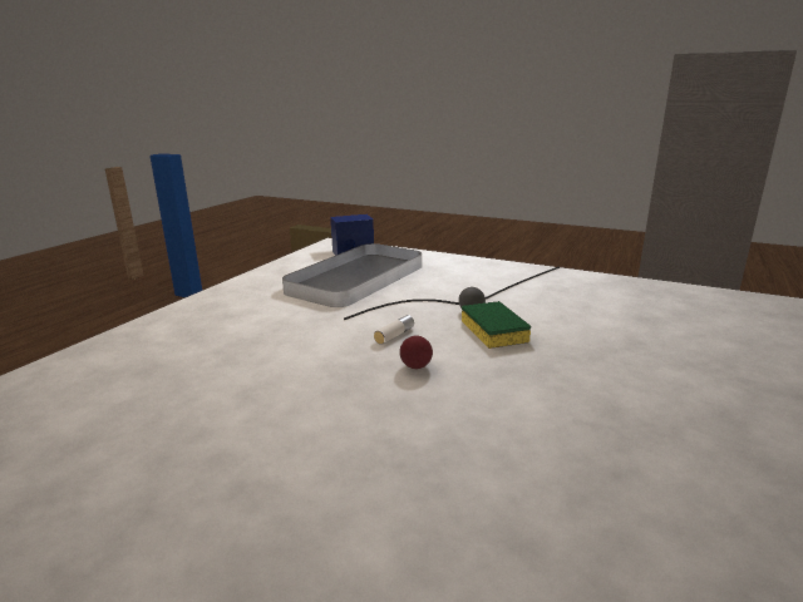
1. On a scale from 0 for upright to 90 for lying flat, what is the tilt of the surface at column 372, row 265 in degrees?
around 90 deg
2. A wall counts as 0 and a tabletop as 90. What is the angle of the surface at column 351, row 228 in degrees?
around 0 deg
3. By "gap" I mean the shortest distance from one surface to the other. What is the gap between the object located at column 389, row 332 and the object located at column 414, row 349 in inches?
around 2.1 inches
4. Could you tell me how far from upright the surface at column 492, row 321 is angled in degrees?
around 90 deg
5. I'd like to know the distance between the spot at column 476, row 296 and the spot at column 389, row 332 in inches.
around 6.4 inches
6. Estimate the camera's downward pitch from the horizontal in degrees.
around 22 deg
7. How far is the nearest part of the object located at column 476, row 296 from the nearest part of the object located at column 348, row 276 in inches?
around 6.5 inches
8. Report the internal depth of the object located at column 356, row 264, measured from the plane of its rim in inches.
around 0.9 inches
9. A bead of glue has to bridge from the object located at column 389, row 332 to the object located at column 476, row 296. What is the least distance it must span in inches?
around 3.6 inches
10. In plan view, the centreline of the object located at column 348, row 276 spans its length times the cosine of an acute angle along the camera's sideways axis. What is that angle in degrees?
around 57 deg
